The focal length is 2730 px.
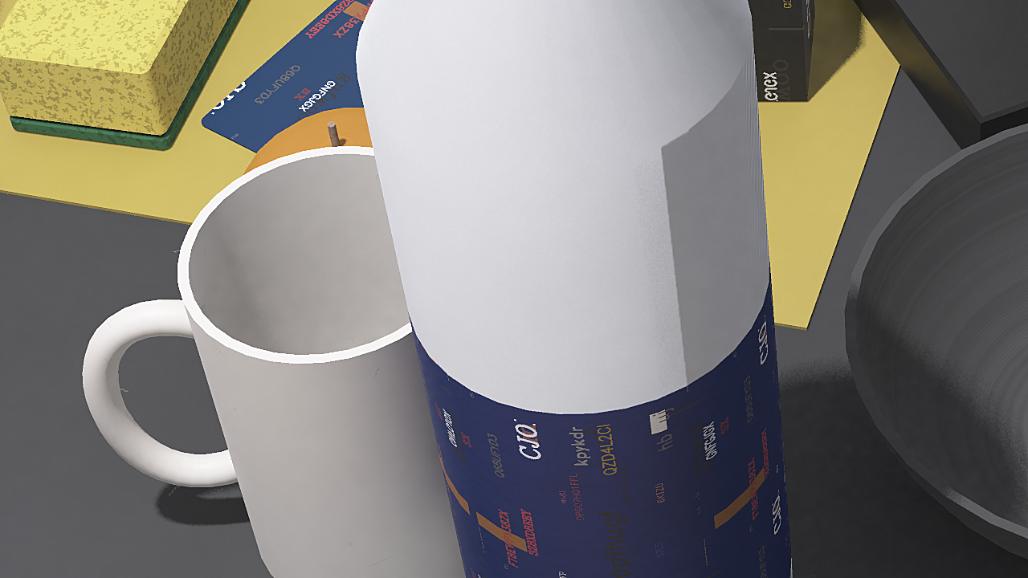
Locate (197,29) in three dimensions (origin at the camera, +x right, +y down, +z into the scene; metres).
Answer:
(-0.109, -0.090, 0.942)

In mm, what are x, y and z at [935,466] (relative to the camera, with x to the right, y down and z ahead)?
(119, 50, 775)

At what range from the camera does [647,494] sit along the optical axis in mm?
654

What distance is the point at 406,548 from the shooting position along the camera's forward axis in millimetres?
769

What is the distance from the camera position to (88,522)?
2.718ft

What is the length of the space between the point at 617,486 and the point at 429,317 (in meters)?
0.062

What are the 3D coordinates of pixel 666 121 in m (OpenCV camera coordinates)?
(0.032, -0.035, 0.576)

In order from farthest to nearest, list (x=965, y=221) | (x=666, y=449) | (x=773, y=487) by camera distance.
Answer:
1. (x=965, y=221)
2. (x=773, y=487)
3. (x=666, y=449)

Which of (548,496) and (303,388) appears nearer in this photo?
(548,496)

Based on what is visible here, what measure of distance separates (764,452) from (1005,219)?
183 mm

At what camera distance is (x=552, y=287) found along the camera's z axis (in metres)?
0.599

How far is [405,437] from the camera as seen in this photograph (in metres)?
0.737

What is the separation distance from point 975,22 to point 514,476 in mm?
312

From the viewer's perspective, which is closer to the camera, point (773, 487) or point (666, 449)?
point (666, 449)

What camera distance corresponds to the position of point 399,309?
80.7cm

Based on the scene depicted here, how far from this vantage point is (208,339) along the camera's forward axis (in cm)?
72.3

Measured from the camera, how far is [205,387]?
86.0 centimetres

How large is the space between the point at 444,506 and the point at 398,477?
0.076 feet

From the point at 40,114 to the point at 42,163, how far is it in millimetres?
17

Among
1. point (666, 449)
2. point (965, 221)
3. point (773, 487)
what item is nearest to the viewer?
point (666, 449)

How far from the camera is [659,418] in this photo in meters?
0.636

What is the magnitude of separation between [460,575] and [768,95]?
21.8 centimetres
